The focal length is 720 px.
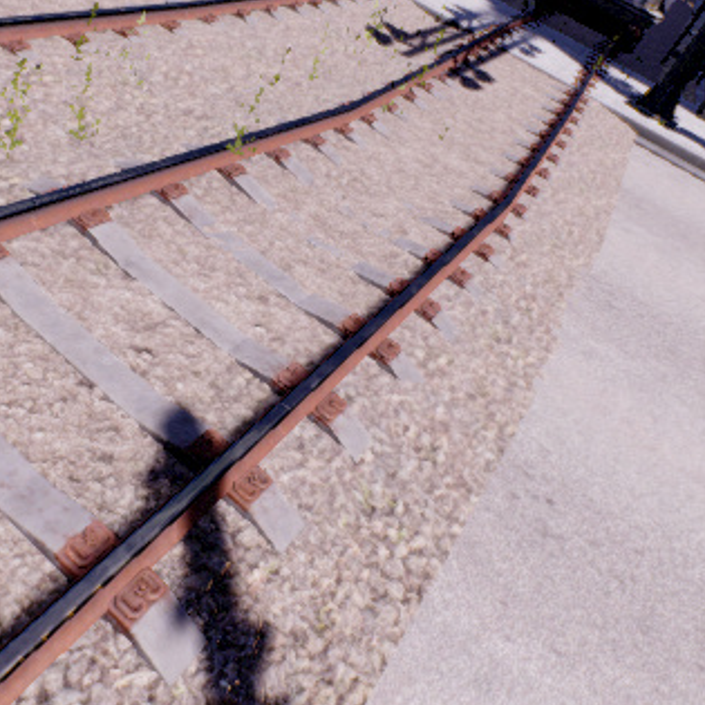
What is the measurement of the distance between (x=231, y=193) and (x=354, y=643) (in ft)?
12.4

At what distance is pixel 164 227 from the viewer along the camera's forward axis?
16.9 ft

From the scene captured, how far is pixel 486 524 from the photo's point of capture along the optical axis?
15.5 ft

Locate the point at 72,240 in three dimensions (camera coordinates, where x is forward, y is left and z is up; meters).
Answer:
(4.56, 1.88, 0.75)

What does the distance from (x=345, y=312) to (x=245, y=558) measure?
89.6 inches

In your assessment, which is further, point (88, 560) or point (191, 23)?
point (191, 23)

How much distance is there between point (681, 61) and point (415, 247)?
10.9m

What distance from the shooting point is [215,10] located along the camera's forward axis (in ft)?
29.2

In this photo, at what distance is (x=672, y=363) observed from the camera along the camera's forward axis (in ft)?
24.9

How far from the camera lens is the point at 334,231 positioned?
6.31 m

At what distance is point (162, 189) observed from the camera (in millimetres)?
5404

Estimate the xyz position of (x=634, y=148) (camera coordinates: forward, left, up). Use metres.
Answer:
(13.56, -5.09, 3.78)

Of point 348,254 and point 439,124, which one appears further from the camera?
point 439,124

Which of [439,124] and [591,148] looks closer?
[439,124]

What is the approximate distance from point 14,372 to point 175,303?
123 centimetres

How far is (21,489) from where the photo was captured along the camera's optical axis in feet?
10.4

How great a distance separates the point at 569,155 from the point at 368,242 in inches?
227

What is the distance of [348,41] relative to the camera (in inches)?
429

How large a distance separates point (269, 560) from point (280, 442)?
2.48ft

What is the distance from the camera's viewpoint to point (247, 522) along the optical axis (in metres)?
3.65

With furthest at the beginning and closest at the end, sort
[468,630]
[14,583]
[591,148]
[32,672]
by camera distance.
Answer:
1. [591,148]
2. [468,630]
3. [14,583]
4. [32,672]

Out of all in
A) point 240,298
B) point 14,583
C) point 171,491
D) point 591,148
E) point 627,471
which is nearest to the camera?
point 14,583

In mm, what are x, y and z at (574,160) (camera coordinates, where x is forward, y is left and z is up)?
(10888, -3235, 2894)
